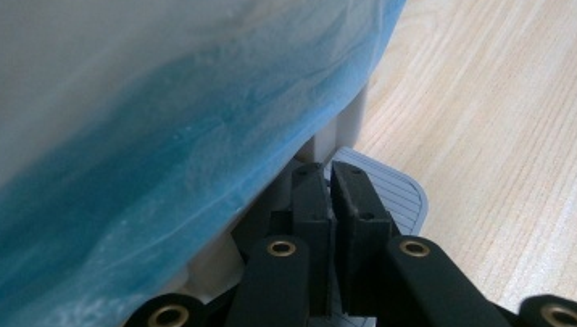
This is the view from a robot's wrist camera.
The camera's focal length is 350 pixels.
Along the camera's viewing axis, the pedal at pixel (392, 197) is 12 cm out.
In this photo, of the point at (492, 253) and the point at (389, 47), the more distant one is the point at (389, 47).
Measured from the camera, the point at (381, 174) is 12 cm away.
